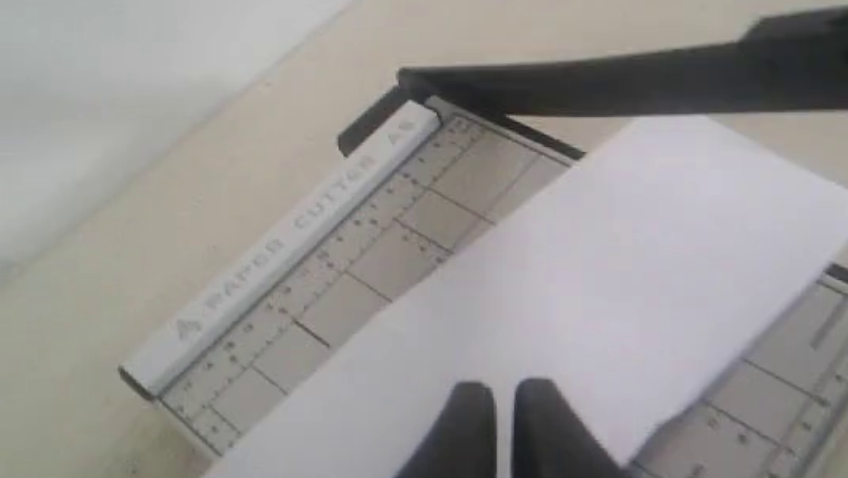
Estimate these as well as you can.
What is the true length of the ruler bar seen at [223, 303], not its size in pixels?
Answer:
about 16.5 centimeters
